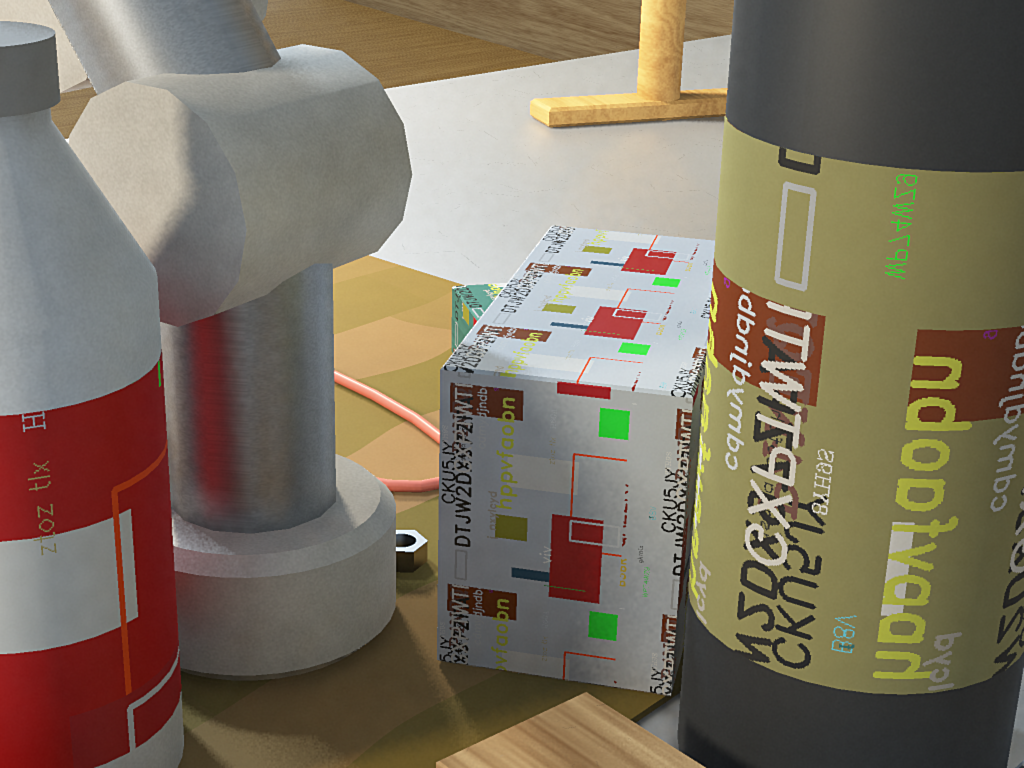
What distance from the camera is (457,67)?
430.7 cm

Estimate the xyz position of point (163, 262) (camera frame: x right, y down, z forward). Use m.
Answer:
(-0.079, -0.027, 0.366)

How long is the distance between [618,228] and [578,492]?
1.351 feet

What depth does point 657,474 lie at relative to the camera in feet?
1.24

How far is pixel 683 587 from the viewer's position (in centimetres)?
39.9

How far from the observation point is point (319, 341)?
39.1 cm

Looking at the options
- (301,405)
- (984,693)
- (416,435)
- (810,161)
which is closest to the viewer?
(810,161)

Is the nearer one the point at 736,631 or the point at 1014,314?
the point at 1014,314

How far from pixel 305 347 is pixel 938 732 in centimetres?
16.8

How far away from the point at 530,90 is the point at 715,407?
762mm

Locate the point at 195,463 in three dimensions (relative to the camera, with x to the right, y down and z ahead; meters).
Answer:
(-0.077, 0.019, 0.395)

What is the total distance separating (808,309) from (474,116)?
709 mm

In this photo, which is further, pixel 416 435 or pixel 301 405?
pixel 416 435

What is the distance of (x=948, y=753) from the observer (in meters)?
0.34

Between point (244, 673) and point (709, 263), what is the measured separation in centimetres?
17.3

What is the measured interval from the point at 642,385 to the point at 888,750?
9.7 cm

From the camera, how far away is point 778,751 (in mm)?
346

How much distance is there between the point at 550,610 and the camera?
1.304 feet

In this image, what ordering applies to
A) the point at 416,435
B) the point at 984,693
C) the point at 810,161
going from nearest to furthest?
1. the point at 810,161
2. the point at 984,693
3. the point at 416,435

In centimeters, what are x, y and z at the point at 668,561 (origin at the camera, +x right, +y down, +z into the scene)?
(3.7, 4.2, 38.5)

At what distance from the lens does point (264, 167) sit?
353 mm

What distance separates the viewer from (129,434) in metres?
0.32

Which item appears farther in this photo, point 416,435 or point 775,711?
point 416,435
